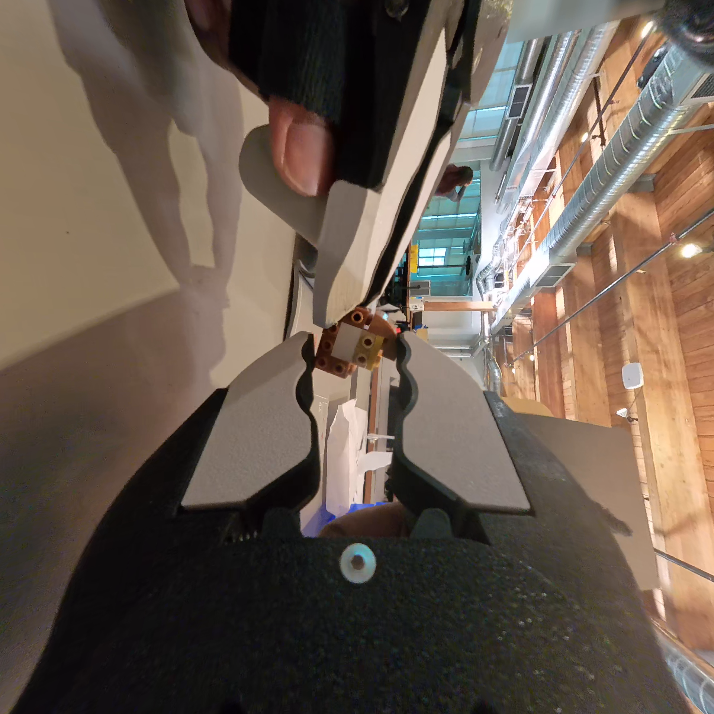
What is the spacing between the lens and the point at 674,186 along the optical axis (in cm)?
307.7

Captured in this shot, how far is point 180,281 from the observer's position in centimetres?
13.1

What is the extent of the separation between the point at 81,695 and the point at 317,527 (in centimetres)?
32.3

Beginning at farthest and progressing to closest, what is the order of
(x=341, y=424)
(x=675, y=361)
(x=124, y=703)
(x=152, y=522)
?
1. (x=675, y=361)
2. (x=341, y=424)
3. (x=152, y=522)
4. (x=124, y=703)

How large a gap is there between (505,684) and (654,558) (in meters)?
0.823

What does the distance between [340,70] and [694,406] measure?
418.0 centimetres

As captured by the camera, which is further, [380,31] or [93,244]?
[93,244]

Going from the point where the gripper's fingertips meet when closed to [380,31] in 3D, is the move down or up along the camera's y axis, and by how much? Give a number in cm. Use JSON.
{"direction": "up", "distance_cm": 6.6}

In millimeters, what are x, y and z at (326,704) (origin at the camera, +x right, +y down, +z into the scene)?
(-4, 43, 37)

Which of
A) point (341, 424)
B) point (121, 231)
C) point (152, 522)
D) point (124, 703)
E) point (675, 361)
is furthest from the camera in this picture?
point (675, 361)

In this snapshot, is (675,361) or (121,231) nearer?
(121,231)

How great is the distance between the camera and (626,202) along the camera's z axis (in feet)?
11.016

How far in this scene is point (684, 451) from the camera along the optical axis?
273.3cm

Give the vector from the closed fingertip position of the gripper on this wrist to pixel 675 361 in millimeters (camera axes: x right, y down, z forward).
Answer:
(3100, 51, 2771)

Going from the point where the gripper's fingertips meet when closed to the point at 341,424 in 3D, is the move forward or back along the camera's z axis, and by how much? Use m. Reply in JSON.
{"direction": "forward", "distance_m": 0.199}

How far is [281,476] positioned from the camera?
2.64 inches

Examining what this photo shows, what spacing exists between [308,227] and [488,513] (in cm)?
9.9

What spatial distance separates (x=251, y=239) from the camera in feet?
0.605

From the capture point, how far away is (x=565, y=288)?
447.8 centimetres

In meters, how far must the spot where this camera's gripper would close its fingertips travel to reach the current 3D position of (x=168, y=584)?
0.111

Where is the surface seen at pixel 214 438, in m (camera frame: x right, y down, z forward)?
(-0.036, 0.021, 0.076)

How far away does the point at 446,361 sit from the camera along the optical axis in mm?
107

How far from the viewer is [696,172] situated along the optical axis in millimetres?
2826

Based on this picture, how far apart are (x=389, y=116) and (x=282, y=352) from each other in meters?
0.077

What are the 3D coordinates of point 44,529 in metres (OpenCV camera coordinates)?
(-0.089, 0.049, 0.085)

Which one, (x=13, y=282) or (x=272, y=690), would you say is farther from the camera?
(x=13, y=282)
